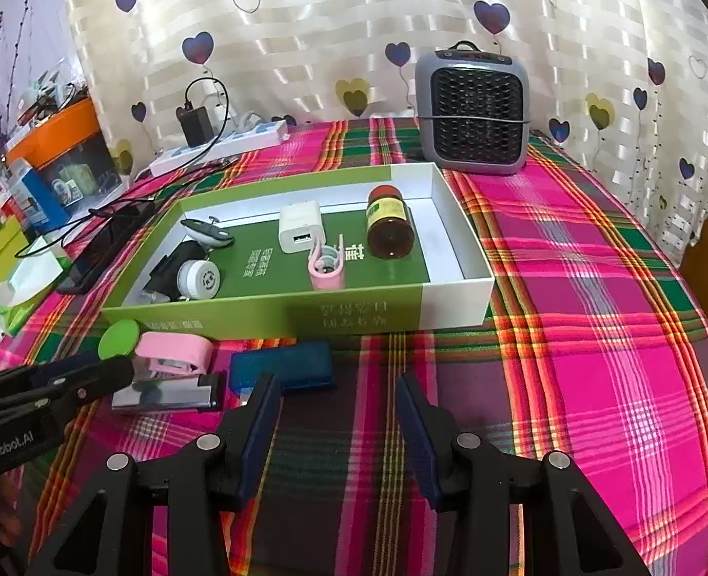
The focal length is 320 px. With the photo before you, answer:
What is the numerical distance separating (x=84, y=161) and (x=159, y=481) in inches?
25.12

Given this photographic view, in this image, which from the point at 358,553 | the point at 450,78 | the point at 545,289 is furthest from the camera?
the point at 450,78

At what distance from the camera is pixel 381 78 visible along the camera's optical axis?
17.77 inches

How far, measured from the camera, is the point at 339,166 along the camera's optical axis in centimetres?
34.7

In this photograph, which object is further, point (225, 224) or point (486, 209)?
point (225, 224)

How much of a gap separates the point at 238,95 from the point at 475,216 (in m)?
0.482

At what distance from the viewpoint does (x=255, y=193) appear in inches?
10.32

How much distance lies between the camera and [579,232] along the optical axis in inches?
8.74

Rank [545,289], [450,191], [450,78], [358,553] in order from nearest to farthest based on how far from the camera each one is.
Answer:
[358,553] < [545,289] < [450,191] < [450,78]

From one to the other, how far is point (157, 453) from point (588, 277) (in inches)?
11.56

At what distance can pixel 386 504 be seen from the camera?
107 millimetres

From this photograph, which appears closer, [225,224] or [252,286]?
[252,286]

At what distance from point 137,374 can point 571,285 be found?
0.287 m

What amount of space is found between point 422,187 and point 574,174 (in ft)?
0.768

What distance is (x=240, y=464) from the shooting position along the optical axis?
0.067 m

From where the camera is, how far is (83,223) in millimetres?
387

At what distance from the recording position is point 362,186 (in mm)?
260

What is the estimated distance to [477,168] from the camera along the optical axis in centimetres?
29.5

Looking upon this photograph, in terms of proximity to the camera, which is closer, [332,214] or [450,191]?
[450,191]

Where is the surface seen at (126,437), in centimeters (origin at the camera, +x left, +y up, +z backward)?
(12.9, -8.5, -13.1)

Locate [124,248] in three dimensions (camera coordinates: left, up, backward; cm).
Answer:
(25.6, 4.7, -28.6)

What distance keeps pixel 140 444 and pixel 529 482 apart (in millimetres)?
180

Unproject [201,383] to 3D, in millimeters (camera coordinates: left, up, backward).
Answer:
(79, -50, -145)
